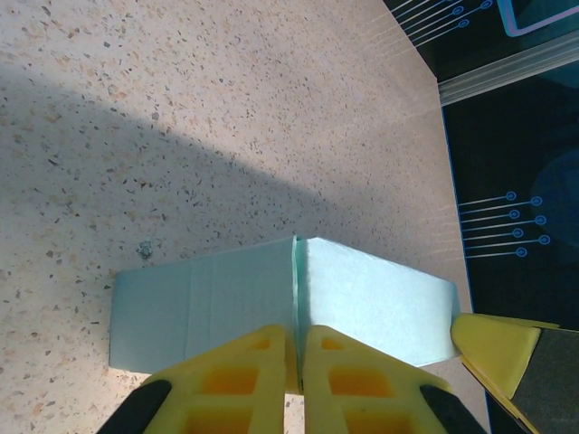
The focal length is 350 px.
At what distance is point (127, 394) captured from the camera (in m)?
0.150

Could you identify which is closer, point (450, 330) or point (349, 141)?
point (450, 330)

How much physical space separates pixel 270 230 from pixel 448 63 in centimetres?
65.3

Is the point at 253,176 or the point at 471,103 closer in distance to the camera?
the point at 253,176

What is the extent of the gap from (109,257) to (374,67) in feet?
1.379

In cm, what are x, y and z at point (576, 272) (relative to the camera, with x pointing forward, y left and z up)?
(60.2, -49.6, -9.7)

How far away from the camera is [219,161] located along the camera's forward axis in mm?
216

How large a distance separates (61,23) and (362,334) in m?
0.181

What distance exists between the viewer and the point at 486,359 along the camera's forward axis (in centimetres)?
16.9

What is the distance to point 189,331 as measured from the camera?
0.117 meters

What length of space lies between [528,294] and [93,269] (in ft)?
2.381

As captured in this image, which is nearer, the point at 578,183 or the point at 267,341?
the point at 267,341

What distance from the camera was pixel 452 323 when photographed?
18.9 centimetres

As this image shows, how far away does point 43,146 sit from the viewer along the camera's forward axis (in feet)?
0.466

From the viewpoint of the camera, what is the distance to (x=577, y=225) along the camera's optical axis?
0.613 m

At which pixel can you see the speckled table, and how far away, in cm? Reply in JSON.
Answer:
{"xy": [181, 108], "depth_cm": 20.1}

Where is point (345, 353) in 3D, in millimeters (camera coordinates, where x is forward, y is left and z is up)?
(74, -12, -29)

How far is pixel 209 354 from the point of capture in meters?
0.073
